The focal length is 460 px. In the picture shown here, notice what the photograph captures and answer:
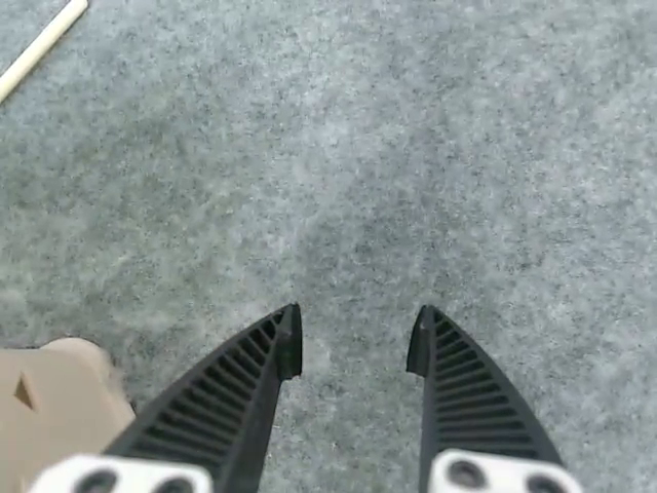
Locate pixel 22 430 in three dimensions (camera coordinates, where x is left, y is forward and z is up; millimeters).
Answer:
(78, 120, -49)

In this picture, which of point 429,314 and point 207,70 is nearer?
point 429,314

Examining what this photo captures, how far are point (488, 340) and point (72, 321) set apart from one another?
0.518 feet

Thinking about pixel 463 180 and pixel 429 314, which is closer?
pixel 429 314

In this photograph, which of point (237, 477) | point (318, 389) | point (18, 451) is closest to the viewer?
point (237, 477)

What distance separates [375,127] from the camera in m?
0.19

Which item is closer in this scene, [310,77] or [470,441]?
[470,441]

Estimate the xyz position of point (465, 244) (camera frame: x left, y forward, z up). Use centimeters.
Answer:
(-5.4, 18.0, -0.1)

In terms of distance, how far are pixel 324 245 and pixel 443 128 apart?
2.70 inches

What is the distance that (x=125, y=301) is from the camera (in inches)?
7.13

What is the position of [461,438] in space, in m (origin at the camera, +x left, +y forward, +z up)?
(-0.025, 0.086, -0.036)

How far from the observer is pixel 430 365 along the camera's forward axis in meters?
0.11

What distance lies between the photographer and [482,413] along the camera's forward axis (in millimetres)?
91

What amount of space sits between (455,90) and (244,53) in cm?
9.1

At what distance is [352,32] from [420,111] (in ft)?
0.15

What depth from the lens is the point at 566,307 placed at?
17.3 cm

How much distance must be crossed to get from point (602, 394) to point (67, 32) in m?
0.26

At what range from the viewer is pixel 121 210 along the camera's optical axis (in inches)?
7.46

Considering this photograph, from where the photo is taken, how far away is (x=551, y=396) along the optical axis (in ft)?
0.55

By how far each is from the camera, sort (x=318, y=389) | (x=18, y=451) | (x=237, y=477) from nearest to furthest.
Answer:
(x=237, y=477) → (x=18, y=451) → (x=318, y=389)

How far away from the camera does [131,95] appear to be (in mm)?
200

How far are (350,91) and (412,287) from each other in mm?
85

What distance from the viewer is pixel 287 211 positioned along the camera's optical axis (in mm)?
186
